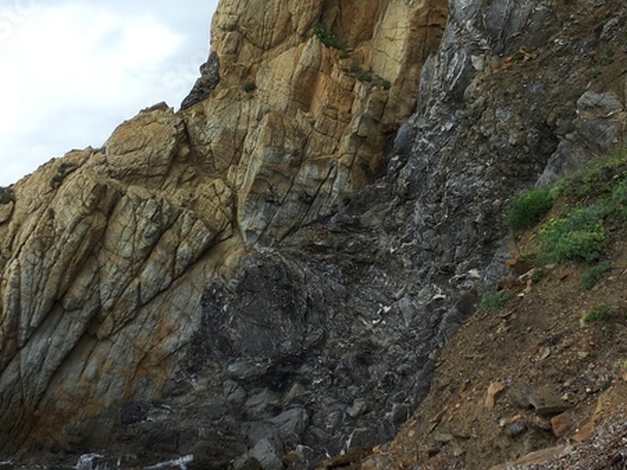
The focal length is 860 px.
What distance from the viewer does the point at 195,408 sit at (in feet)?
74.5

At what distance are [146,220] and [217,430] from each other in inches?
233

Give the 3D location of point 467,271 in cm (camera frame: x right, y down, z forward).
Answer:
(331, 76, 1875)

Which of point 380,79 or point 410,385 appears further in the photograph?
point 380,79

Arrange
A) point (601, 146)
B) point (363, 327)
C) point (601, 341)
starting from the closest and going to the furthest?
point (601, 341)
point (601, 146)
point (363, 327)

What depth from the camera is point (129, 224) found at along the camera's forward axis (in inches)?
934

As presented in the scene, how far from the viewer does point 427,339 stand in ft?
62.1

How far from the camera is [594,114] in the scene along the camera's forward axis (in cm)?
1802

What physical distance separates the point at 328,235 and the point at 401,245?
231 centimetres

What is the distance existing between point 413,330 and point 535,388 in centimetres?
866

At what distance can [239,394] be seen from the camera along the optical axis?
2229 centimetres

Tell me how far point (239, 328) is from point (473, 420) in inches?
451

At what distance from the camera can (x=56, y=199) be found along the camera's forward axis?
24013 mm

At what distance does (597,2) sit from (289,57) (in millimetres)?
8694

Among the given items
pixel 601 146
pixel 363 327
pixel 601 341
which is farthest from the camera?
pixel 363 327

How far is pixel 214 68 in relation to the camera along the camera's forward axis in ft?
84.0

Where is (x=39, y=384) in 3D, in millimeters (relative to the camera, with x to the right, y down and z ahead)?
(-7457, 4027, 23637)

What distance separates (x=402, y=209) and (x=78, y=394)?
10.2 meters

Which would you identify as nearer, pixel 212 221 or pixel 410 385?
pixel 410 385

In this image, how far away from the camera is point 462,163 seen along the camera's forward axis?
1993cm

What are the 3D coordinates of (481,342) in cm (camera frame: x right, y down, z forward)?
(263, 166, 1379)

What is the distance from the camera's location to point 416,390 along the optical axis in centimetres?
1578

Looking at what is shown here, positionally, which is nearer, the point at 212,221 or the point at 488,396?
the point at 488,396
